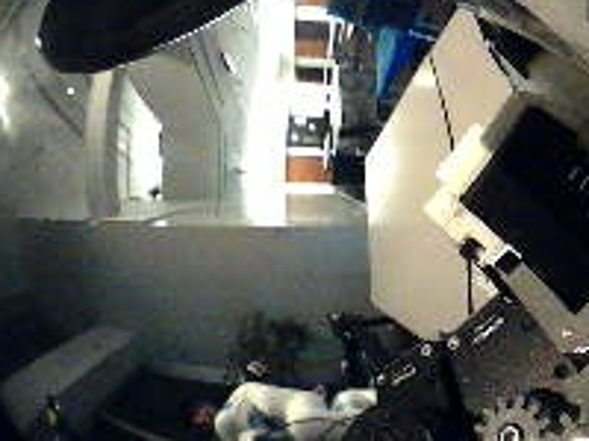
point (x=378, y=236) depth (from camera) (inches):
40
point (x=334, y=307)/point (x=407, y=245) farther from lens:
point (x=334, y=307)
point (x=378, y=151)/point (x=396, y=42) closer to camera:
point (x=378, y=151)
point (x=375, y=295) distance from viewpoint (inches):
42
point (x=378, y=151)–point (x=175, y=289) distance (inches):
104
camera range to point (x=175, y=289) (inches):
99
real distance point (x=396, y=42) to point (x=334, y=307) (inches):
101
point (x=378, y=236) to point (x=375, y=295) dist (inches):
13
